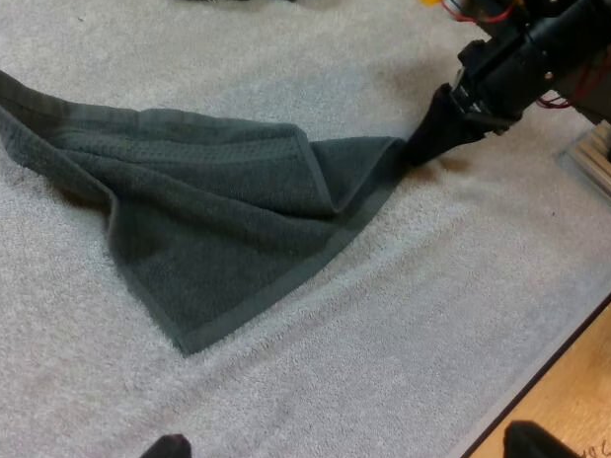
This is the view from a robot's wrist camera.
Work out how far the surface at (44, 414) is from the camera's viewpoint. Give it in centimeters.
33.8 centimeters
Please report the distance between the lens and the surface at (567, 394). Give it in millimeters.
436 millimeters
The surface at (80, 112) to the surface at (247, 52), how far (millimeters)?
153 millimeters
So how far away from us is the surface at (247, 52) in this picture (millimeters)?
519 millimeters
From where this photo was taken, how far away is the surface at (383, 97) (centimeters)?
54.5 centimeters
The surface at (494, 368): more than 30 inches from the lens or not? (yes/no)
no
